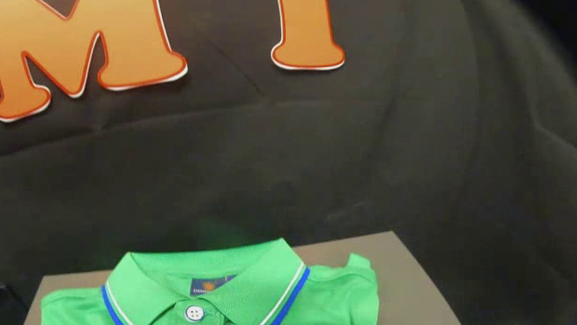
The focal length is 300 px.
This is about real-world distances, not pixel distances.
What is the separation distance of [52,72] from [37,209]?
1.158 feet

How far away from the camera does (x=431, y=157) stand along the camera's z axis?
81.0cm

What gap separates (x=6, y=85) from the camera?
377 mm

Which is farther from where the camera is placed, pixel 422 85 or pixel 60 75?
pixel 422 85

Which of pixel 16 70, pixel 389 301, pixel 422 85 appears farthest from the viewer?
pixel 422 85

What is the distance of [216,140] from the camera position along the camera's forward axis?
594 millimetres

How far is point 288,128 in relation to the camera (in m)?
0.642

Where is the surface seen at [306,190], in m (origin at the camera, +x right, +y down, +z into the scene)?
(0.043, 0.073, 0.718)

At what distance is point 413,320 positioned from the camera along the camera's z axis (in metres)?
0.207

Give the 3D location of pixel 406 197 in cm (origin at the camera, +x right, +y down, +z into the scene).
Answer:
(34.5, 9.2, 83.7)

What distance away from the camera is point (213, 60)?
52.9 centimetres

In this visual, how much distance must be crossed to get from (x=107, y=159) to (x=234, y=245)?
1.250ft

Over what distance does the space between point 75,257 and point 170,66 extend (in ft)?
1.817

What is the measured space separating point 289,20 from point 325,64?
12.6 centimetres

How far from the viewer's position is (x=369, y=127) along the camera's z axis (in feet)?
2.322

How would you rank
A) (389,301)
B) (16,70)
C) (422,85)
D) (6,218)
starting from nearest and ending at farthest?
(389,301), (16,70), (6,218), (422,85)

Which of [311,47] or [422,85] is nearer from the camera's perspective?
[311,47]

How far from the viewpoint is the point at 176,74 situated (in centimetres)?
51.3

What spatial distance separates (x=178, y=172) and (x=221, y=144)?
0.111 metres

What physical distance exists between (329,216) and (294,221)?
0.325 feet

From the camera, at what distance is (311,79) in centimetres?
61.4

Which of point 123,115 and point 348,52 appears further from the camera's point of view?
point 348,52

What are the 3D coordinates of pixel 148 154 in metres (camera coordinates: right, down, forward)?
(-0.267, -0.027, 0.552)
